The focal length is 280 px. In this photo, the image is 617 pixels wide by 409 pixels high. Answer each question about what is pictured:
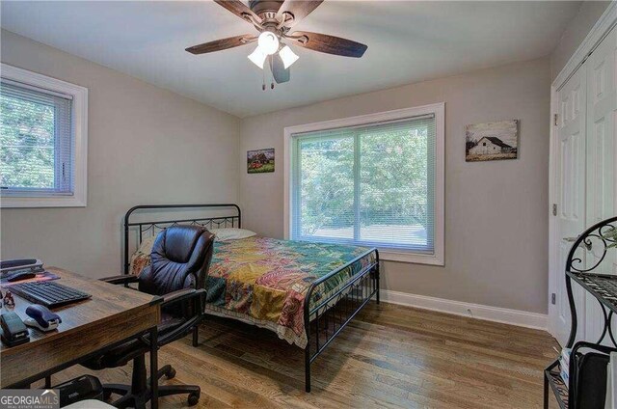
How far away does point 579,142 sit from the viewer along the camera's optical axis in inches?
76.1

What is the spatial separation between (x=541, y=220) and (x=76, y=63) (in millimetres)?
4498

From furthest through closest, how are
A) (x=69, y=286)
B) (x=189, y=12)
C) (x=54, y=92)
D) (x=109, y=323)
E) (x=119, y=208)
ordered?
1. (x=119, y=208)
2. (x=54, y=92)
3. (x=189, y=12)
4. (x=69, y=286)
5. (x=109, y=323)

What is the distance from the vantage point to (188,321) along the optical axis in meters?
1.62

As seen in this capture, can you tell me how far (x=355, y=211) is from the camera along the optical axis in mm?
3480

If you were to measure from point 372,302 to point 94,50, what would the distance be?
3.71m

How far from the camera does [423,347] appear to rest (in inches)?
88.3

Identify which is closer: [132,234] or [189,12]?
[189,12]

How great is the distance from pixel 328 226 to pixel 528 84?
8.31 feet

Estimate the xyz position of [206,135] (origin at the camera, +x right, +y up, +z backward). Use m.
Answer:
(-1.40, 0.95, -3.78)

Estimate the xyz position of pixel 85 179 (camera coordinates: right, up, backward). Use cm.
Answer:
(-208, 23, -256)

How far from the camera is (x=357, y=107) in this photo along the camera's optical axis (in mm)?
3383

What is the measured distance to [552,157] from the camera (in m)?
2.40

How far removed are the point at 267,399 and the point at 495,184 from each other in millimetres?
2707

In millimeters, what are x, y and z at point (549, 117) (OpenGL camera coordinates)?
(2163, 785, -2477)

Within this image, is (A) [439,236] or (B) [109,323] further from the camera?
(A) [439,236]

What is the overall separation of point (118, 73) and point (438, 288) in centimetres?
403

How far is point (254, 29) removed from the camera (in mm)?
2133

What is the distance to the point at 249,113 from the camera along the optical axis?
411 centimetres

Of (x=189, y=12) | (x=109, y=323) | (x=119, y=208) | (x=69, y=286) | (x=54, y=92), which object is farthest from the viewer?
(x=119, y=208)

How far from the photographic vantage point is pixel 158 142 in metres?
3.20

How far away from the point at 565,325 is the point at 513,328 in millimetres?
441
